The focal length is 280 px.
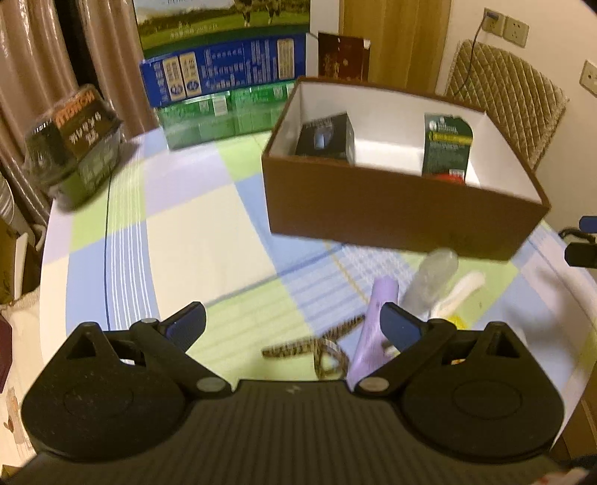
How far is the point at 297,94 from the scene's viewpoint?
40.4cm

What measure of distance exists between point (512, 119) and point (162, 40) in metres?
0.95

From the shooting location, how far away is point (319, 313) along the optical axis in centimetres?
29.4

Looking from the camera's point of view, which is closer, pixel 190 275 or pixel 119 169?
pixel 190 275

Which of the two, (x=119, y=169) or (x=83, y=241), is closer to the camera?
(x=83, y=241)

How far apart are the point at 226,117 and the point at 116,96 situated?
1.04 metres

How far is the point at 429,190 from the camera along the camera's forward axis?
0.25 metres

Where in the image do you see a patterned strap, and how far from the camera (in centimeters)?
(309,345), 27.2 centimeters

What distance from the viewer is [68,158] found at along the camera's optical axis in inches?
12.69

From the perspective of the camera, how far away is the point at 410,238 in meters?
0.32

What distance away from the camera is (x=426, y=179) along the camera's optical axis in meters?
0.24

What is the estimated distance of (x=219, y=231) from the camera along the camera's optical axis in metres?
0.36

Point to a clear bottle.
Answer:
(433,275)

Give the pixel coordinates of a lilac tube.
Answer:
[369, 335]

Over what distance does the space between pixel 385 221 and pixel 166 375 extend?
28.1 centimetres

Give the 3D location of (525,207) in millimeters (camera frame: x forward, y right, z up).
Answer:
(234, 265, 35)

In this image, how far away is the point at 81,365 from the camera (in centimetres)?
5.6

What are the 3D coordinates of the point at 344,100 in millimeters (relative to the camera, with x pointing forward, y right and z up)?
(431, 89, 237)

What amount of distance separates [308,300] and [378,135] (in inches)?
13.35

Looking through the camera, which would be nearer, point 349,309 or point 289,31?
point 349,309
